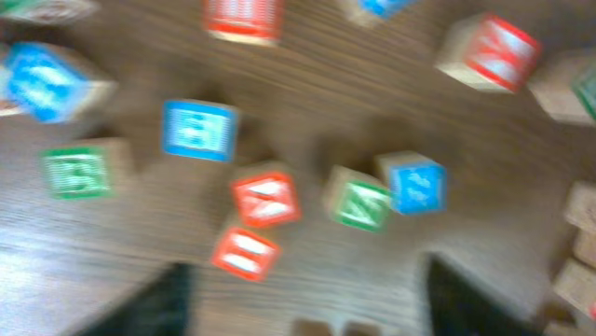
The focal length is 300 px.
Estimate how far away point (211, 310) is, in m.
0.237
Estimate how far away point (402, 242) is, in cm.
23.6
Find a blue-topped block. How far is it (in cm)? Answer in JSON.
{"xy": [201, 121], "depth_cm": 16.8}
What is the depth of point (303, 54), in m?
0.193
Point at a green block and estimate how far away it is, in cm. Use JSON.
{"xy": [75, 164], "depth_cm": 16.8}
